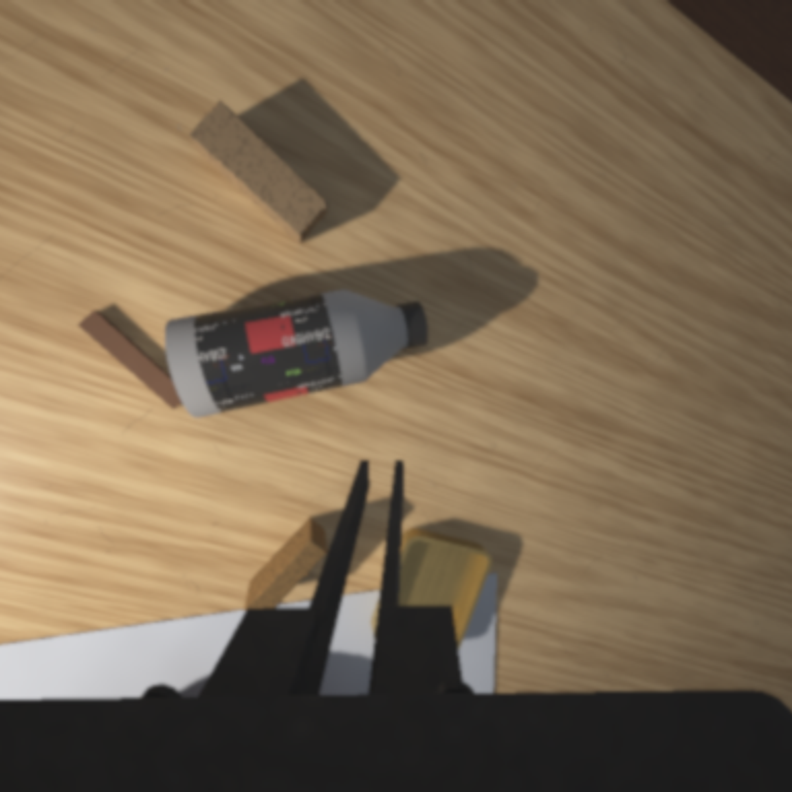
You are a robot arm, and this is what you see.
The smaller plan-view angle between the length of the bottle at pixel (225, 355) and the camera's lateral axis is 11 deg.
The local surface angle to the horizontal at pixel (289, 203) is 0 deg.
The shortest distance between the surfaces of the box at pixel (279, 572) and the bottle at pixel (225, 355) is 9.3 cm.
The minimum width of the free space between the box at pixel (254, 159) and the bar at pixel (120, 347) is 11.3 cm.
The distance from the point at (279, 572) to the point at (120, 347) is 17.2 cm.
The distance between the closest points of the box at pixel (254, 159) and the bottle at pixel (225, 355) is 3.5 cm.
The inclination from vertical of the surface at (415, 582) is 90 deg.
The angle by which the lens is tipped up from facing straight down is 15 deg.
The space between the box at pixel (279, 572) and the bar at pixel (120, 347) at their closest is 11.8 cm.
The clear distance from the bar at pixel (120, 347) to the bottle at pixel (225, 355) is 0.8 cm.
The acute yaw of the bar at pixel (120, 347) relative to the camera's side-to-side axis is 48 deg.
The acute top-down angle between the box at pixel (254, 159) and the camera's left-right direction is 41 deg.
